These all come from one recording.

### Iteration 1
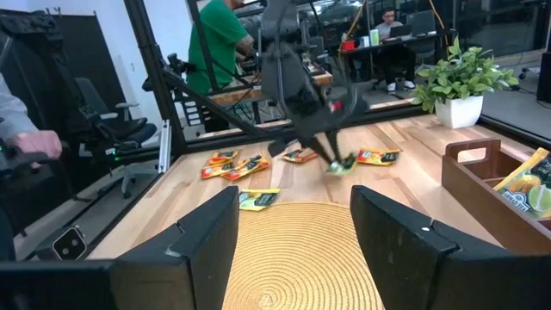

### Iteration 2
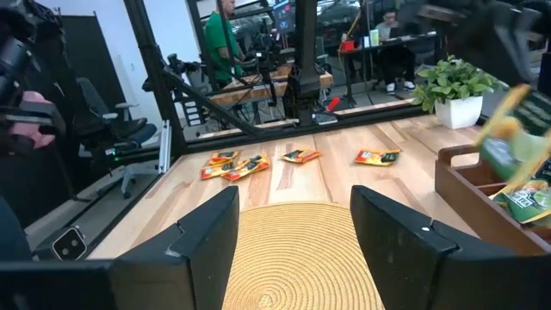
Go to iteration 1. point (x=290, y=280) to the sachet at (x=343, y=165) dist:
251 mm
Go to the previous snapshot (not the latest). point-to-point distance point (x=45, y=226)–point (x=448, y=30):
5660 mm
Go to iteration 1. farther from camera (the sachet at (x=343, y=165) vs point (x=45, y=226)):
Point (x=45, y=226)
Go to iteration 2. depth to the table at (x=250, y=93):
1631 mm
